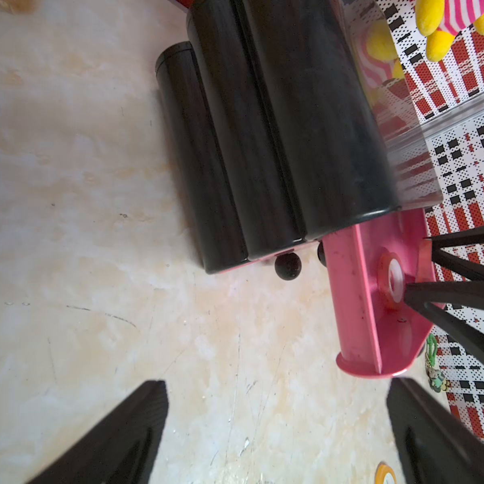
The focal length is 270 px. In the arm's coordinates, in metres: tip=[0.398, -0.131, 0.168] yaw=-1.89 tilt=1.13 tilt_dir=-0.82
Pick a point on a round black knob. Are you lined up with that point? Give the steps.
Round black knob: at (287, 264)
Going straight down, the gripper lands at: (122, 385)
Gap right in the image ~ 0.134 m
Gap up in the image ~ 0.111 m
Image right, in the arm's axes = (cos(yaw), sin(yaw)) = (cos(-1.89), sin(-1.89)) = (-0.314, -0.949)
Image up, in the arm's axes = (-sin(yaw), cos(yaw)) = (0.949, -0.314)
Move = gap right * image right + gap up * image up = 0.134 * (-0.314, -0.949) + 0.111 * (0.949, -0.314) = (0.063, -0.162) m
Target = tip + move = (0.398, -0.131) + (0.063, -0.162) = (0.461, -0.293) m
Length of the move = sqrt(0.063**2 + (-0.162)**2) = 0.174 m
Lined up (within 0.02 m)? 0.174 >= 0.02, so no
